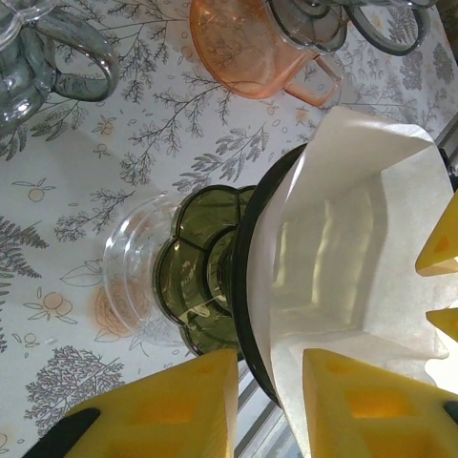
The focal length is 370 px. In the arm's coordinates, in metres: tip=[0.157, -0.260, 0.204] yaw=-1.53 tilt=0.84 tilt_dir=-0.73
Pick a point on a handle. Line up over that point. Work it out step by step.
Handle: at (61, 26)
Where the gripper would land: (94, 309)
Error right in the image ≈ -0.038 m
Error up in the image ≈ 0.137 m
Image right, in the arm's axes = (cos(yaw), sin(yaw)) = (cos(-1.53), sin(-1.53)) = (0.041, -0.999)
Image up, in the arm's axes = (-sin(yaw), cos(yaw)) = (0.999, 0.041)
Move = error right * image right + error up * image up = -0.038 * (0.041, -0.999) + 0.137 * (0.999, 0.041) = (0.135, 0.044) m
New position = tip + move = (0.157, -0.260) + (0.135, 0.044) = (0.292, -0.216) m
Length of the move = sqrt(0.135^2 + 0.044^2) = 0.142 m
Already lined up (within 0.02 m)? 0.142 >= 0.02, so no
